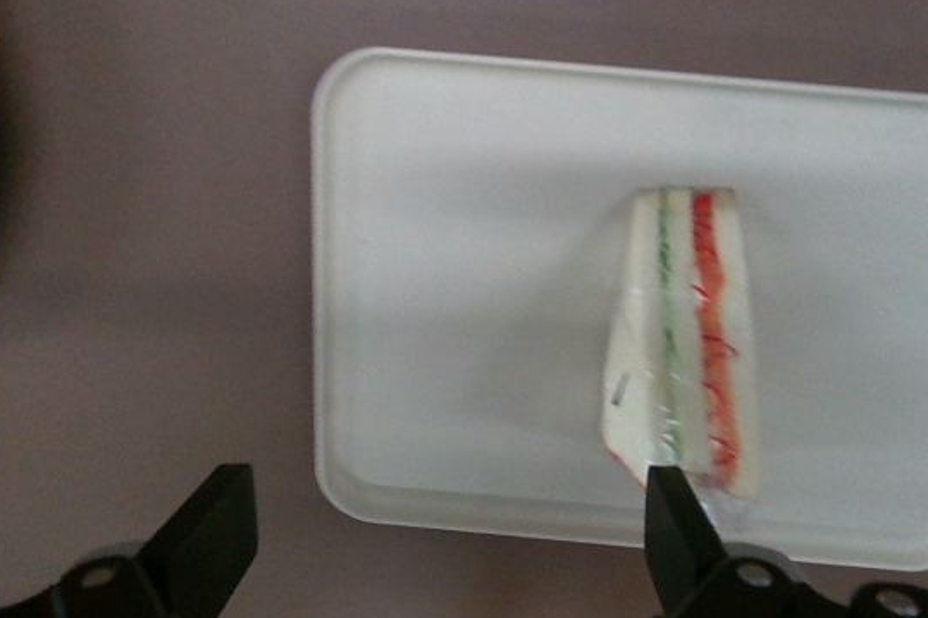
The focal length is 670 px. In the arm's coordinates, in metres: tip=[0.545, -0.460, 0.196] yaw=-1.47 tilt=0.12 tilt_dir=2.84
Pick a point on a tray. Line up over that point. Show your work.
Tray: at (467, 303)
Where the gripper would land: (497, 258)
Error right in the image ≈ -0.017 m
Error up in the image ≈ -0.025 m
Image right, in the arm's axes = (cos(yaw), sin(yaw)) = (cos(-1.47), sin(-1.47)) = (0.101, -0.995)
Image up, in the arm's axes = (-sin(yaw), cos(yaw)) = (0.995, 0.101)
Move = error right × image right + error up × image up = -0.017 × (0.101, -0.995) + (-0.025) × (0.995, 0.101) = (-0.027, 0.014) m
New position = tip + move = (0.545, -0.460) + (-0.027, 0.014) = (0.518, -0.446) m
Distance to move = √((-0.027)² + 0.014²) = 0.030 m
Lined up before the move (within 0.02 m)? 0.030 ≥ 0.02, so no
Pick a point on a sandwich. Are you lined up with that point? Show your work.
Sandwich: at (686, 343)
Where the gripper would land: (497, 258)
Error right in the image ≈ 0.082 m
Error up in the image ≈ -0.014 m
Image right, in the arm's axes = (cos(yaw), sin(yaw)) = (cos(-1.47), sin(-1.47)) = (0.101, -0.995)
Image up, in the arm's axes = (-sin(yaw), cos(yaw)) = (0.995, 0.101)
Move = error right × image right + error up × image up = 0.082 × (0.101, -0.995) + (-0.014) × (0.995, 0.101) = (-0.006, -0.083) m
New position = tip + move = (0.545, -0.460) + (-0.006, -0.083) = (0.539, -0.543) m
Distance to move = √((-0.006)² + (-0.083)²) = 0.083 m
Lined up (within 0.02 m)? 0.083 ≥ 0.02, so no
